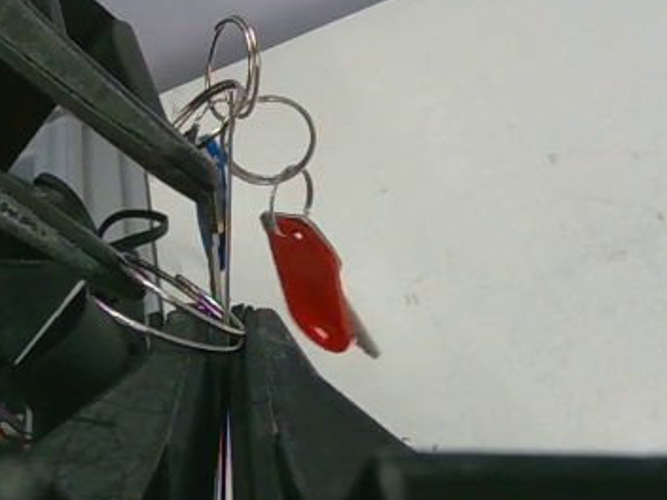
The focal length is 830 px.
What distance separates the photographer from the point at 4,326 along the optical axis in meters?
0.346

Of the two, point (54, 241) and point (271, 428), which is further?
point (54, 241)

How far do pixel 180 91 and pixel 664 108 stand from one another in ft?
1.148

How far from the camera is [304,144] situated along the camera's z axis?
55.4 cm

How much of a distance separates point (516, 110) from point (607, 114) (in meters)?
0.053

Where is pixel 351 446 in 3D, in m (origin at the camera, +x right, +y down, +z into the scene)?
(0.002, 0.020, 0.085)

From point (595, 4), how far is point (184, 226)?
311 mm

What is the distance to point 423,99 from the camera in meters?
0.549

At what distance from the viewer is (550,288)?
42.4 cm

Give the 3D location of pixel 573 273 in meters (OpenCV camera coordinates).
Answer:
(0.118, 0.011, 0.428)

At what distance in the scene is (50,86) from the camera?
0.418 feet

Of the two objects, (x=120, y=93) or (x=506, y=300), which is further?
(x=506, y=300)

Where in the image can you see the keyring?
[146, 315]

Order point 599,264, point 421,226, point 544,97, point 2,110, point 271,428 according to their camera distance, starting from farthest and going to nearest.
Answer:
1. point 544,97
2. point 421,226
3. point 599,264
4. point 2,110
5. point 271,428

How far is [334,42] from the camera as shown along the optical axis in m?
0.624

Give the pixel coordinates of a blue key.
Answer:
[207, 232]

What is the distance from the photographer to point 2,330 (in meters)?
0.346

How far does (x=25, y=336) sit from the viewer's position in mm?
352

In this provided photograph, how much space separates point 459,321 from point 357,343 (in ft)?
0.173
